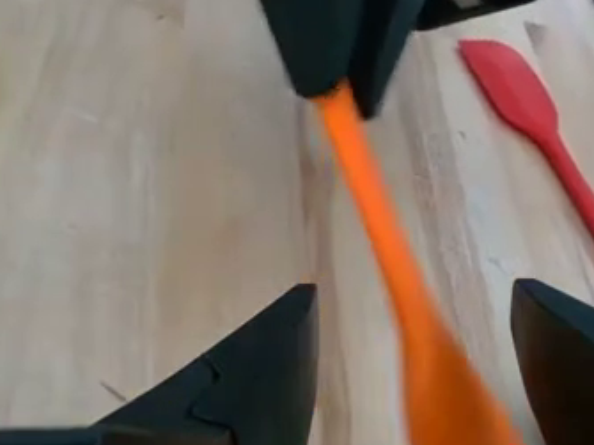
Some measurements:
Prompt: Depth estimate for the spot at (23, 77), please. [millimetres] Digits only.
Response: 210

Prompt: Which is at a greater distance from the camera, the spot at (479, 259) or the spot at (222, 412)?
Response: spot at (479, 259)

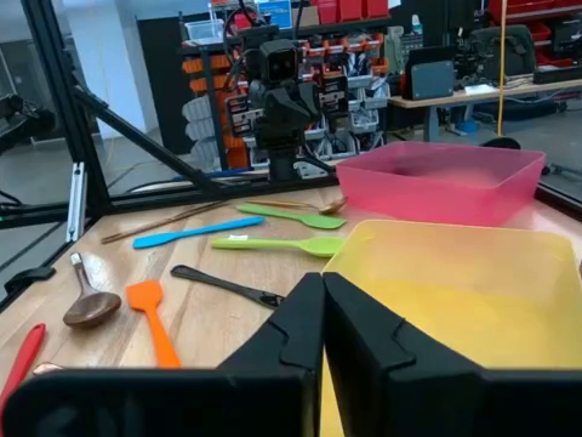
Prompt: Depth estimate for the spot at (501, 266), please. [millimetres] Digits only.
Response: 370

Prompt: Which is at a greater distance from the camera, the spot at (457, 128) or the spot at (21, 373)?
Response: spot at (457, 128)

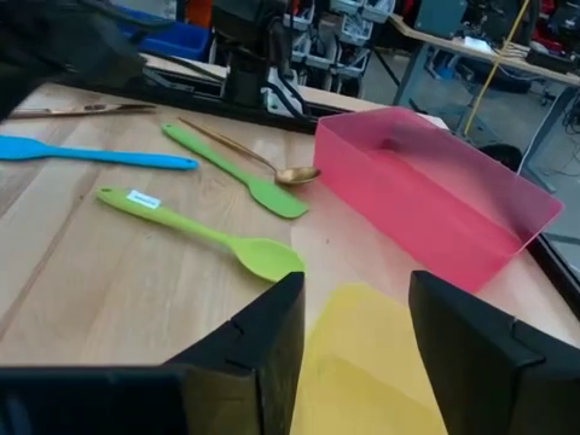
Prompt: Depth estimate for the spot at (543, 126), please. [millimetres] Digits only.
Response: 2555

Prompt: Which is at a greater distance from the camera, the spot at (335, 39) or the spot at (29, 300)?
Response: spot at (335, 39)

